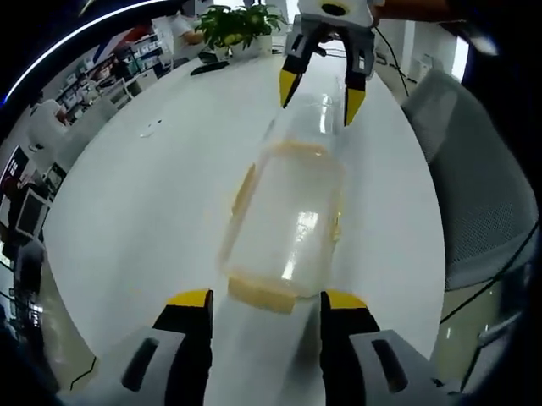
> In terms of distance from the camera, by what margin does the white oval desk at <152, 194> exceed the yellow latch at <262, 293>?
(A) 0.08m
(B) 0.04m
(A) 0.08m
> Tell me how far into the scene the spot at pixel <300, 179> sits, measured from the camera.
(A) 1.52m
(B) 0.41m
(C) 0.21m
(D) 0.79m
(C) 0.21m
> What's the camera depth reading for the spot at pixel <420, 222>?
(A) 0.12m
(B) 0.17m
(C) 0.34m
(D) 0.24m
(B) 0.17m
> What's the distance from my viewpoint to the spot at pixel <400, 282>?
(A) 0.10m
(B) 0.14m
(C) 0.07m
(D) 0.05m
(B) 0.14m
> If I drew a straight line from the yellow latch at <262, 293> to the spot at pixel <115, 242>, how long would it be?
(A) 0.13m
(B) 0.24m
(B) 0.24m
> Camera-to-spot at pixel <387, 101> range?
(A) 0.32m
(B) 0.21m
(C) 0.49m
(A) 0.32m
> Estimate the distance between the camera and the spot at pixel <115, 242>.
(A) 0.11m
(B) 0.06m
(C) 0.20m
(C) 0.20m
